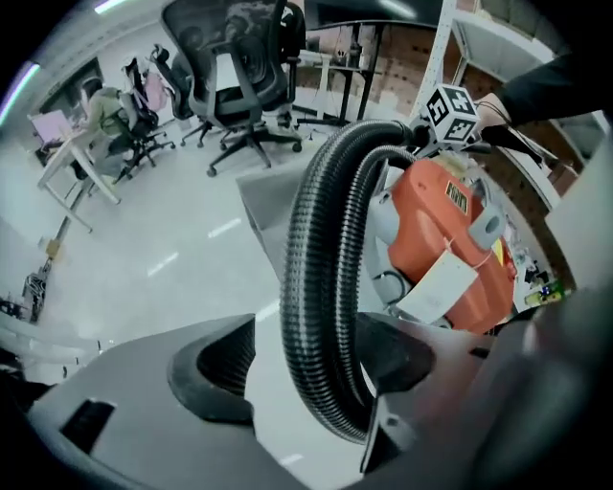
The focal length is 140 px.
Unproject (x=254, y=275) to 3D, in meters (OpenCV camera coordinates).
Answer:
(-0.208, 0.122, 0.538)

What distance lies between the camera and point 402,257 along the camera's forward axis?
146 mm

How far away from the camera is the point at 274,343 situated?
1.405 feet

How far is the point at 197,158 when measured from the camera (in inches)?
37.58

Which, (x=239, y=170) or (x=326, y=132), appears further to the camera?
(x=326, y=132)

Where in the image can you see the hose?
[321,287]

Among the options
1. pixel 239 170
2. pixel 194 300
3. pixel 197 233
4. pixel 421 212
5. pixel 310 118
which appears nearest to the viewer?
pixel 421 212

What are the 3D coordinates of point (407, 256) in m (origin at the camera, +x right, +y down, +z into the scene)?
(0.110, 0.015, 0.141)

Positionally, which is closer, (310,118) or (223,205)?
(223,205)

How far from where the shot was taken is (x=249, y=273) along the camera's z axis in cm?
54.0

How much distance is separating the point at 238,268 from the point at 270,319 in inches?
9.35

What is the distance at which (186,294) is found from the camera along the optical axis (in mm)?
474

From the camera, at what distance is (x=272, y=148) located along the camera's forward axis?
1007 millimetres

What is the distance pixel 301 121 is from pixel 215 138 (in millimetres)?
886

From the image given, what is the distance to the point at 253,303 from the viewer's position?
1.596ft

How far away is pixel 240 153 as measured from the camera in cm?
95.5

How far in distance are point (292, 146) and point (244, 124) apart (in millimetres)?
455

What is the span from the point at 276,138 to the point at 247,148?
287 millimetres
